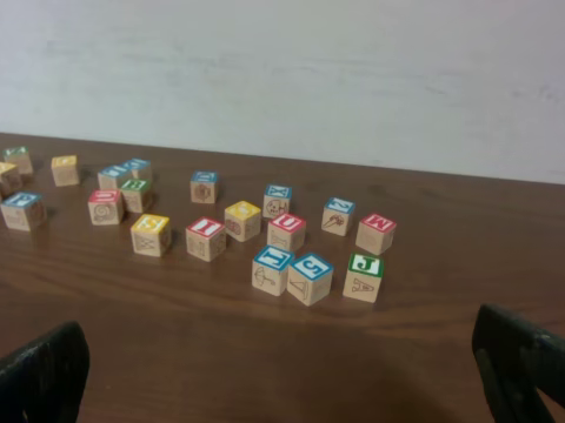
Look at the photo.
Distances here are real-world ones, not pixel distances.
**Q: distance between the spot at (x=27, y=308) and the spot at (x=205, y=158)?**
351 mm

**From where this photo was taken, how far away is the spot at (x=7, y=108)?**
That's 629 mm.

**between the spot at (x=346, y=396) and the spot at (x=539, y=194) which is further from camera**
It would be the spot at (x=539, y=194).

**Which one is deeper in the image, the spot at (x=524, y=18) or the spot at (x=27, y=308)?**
I'd go with the spot at (x=524, y=18).

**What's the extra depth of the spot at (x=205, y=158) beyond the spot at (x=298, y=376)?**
328 mm more distance.

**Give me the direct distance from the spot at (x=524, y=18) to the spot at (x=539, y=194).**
The distance is about 247 mm.

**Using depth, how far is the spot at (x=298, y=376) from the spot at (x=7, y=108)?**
roughly 663 mm

